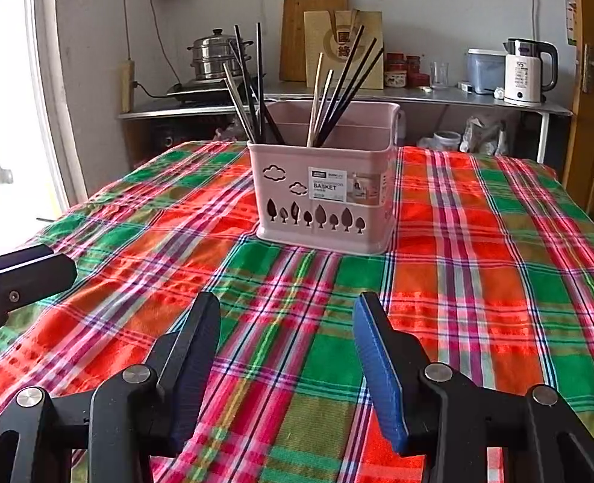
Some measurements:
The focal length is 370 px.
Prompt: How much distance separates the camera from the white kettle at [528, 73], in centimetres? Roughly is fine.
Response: Around 100 cm

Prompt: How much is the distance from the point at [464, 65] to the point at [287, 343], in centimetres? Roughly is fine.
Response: Around 164 cm

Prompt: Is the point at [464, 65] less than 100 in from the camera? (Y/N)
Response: Y

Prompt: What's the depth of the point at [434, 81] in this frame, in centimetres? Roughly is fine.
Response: Around 139 cm

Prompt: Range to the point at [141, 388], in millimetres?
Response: Around 72 mm

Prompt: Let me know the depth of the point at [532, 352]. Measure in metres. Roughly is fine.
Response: Around 0.24 m

